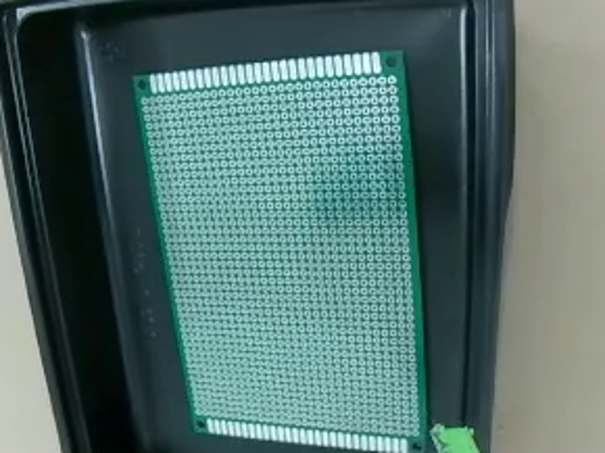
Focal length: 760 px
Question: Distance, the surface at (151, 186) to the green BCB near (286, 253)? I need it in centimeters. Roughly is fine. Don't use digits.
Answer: five centimetres

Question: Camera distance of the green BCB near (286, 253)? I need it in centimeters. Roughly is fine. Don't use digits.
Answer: twenty-two centimetres

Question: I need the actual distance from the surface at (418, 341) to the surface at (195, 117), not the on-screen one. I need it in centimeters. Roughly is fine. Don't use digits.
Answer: nine centimetres

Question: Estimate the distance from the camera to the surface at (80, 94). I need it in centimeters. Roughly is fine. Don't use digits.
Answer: twenty-two centimetres

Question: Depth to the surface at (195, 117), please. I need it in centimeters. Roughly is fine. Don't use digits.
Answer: twenty-two centimetres

